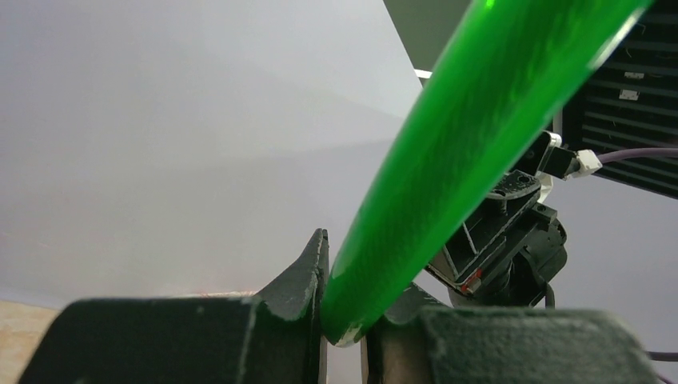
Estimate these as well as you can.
(1) Estimate the camera's range to point (620, 291).
Solution: 31.0in
(2) need distance point (620, 291) to point (253, 166)
Solution: 35.1in
(3) Checking: how far is point (253, 166) from my camera right now?
Solution: 30.8in
(4) Hey, which is nearer the camera, point (298, 86) or point (180, 42)?
Solution: point (180, 42)
(5) Tell me how far it is between point (637, 138) and point (180, 42).
Solution: 109.5in
(6) camera to point (637, 138) distance pls
Solution: 89.0in
(7) Where along the depth axis is point (330, 127), counting from the camera?
Solution: 34.9in
(8) If I drew a straight line from point (137, 213) to point (298, 86), how long would it be?
Solution: 16.6in
